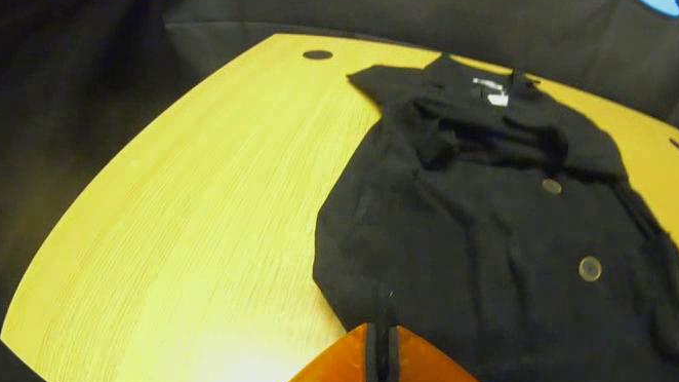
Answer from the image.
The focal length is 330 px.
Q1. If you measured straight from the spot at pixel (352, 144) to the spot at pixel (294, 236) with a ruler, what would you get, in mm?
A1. It comes to 132 millimetres.

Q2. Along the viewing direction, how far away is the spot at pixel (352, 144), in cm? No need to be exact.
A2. 31 centimetres or so.

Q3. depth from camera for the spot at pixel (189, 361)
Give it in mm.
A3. 150 millimetres from the camera.

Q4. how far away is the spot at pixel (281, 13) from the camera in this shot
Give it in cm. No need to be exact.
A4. Looks like 71 centimetres.

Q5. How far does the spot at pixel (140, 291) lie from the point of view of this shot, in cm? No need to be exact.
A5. It's about 18 centimetres away.

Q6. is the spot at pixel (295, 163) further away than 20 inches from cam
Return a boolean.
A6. false

